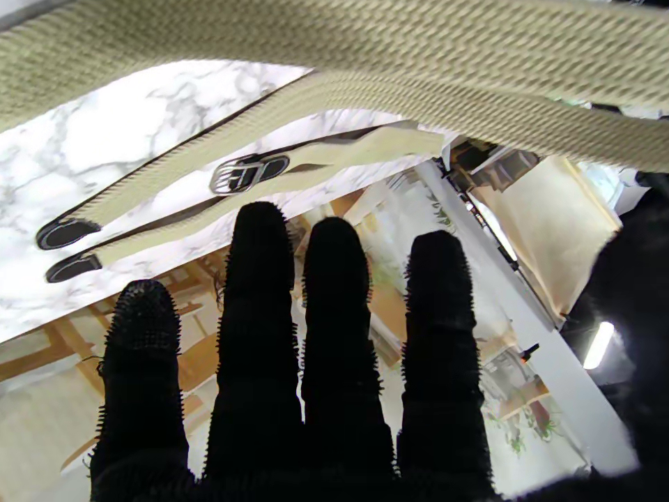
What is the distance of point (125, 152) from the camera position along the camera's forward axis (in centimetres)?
22.5

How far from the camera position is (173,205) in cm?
32.1

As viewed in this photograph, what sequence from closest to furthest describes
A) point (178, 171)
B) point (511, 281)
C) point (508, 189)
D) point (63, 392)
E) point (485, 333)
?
point (178, 171), point (63, 392), point (485, 333), point (511, 281), point (508, 189)

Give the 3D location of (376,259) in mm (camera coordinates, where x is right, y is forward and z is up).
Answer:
(122, 1103, -24)

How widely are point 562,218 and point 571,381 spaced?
4.166ft

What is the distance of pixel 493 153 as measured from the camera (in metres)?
2.291

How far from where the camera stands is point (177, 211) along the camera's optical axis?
33.2cm

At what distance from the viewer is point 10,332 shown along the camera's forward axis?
0.339 m

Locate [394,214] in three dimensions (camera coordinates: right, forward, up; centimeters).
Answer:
(19.3, 122.3, 11.7)

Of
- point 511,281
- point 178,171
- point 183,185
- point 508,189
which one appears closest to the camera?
point 178,171

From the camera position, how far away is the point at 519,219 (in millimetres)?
2250

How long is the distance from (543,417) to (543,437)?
0.298 feet

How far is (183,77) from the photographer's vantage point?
20.1 cm

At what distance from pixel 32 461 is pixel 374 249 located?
2.884 feet

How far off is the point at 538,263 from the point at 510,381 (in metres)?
1.274

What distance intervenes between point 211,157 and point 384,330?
70.9 cm

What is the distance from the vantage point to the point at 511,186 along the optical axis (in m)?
2.369

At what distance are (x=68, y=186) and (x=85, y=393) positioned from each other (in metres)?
0.377

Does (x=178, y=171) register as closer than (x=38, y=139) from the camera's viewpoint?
No

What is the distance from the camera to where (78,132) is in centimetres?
19.0

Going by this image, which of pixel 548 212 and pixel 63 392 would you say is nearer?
pixel 63 392

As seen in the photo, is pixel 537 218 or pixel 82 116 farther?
pixel 537 218

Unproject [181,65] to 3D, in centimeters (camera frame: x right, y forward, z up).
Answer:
(-7.7, 19.3, 9.4)
